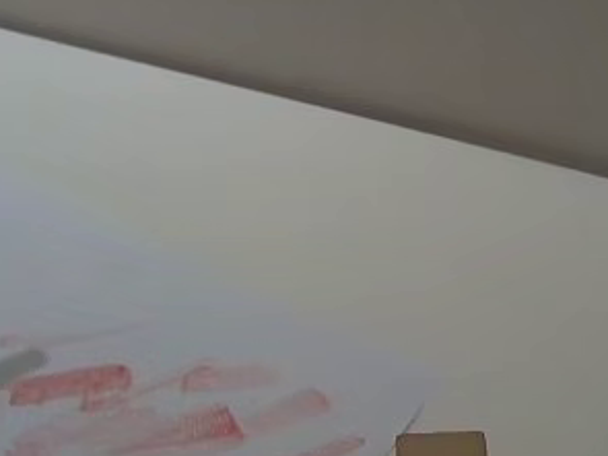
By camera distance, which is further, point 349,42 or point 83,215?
point 349,42

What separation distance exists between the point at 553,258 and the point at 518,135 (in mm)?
82

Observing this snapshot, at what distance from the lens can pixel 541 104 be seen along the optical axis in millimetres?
375

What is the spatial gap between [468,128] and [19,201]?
214mm

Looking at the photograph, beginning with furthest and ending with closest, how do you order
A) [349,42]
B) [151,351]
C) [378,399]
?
[349,42]
[151,351]
[378,399]

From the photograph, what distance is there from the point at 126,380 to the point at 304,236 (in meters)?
0.101

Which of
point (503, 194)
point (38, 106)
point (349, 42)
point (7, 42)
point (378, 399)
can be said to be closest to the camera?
point (378, 399)

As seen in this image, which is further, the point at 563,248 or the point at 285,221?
the point at 285,221

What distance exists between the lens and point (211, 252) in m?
0.358

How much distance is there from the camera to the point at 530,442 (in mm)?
270

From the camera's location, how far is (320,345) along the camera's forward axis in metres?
0.311

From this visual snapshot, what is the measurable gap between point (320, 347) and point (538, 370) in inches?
3.28

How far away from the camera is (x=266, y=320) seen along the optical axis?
32.4 centimetres

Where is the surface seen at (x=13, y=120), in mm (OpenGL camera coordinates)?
(-147, 53, -448)

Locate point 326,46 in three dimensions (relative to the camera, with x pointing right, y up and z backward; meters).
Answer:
(0.013, 0.090, -0.421)

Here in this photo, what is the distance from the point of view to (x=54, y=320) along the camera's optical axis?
333 mm

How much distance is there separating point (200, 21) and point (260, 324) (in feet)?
0.662

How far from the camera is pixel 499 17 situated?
0.360 metres

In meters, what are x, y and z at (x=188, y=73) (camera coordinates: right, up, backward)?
(-0.063, 0.086, -0.483)

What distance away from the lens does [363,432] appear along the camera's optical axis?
0.279 metres

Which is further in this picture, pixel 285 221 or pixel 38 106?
pixel 38 106

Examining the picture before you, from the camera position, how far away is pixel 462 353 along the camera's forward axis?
303mm

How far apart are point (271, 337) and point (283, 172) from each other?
10.5 centimetres
